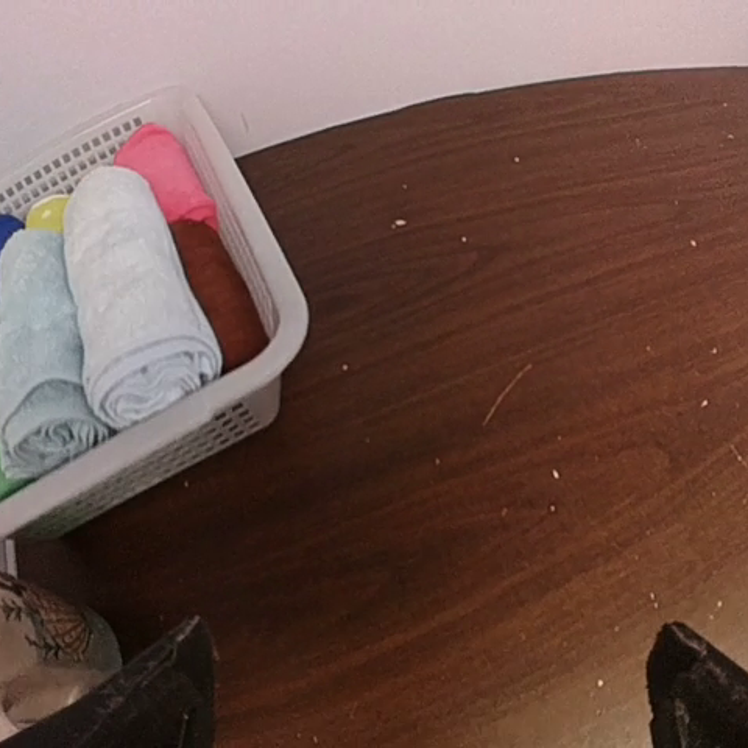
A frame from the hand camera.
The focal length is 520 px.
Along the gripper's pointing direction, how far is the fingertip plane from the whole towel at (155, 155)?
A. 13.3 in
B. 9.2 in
A

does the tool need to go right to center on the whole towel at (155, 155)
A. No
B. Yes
A

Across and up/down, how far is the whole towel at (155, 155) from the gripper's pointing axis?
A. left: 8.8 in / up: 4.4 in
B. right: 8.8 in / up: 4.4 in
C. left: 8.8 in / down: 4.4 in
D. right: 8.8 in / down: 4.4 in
A

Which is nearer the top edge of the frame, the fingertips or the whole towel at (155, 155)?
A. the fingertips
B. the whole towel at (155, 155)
B

